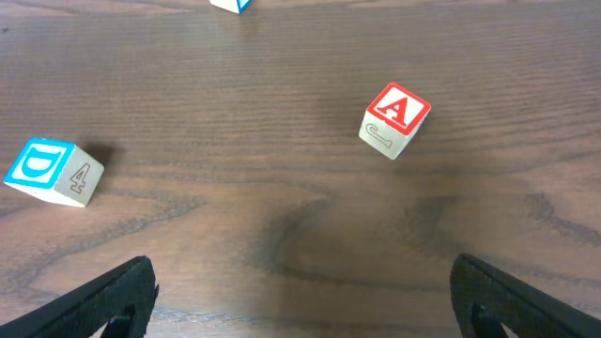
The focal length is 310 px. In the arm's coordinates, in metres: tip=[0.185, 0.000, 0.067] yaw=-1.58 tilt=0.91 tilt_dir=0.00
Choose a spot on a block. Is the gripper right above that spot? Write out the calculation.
Block: pixel (396, 119)
Going straight down, the gripper lands at: (300, 299)
Error right in the picture ~ 0.057 m
Error up in the picture ~ 0.095 m
Picture right, in the arm's axes = (cos(yaw), sin(yaw)) = (cos(-1.58), sin(-1.58)) = (-0.009, -1.000)
Picture up, in the arm's axes = (-sin(yaw), cos(yaw)) = (1.000, -0.009)
Move = error right * picture right + error up * picture up = 0.057 * (-0.009, -1.000) + 0.095 * (1.000, -0.009) = (0.094, -0.058) m
Goal = tip + move = (0.185, 0.000) + (0.094, -0.058) = (0.279, -0.058) m
Distance to move = sqrt(0.094**2 + (-0.058)**2) = 0.110 m
Lined up (within 0.02 m)? 0.110 >= 0.02, so no
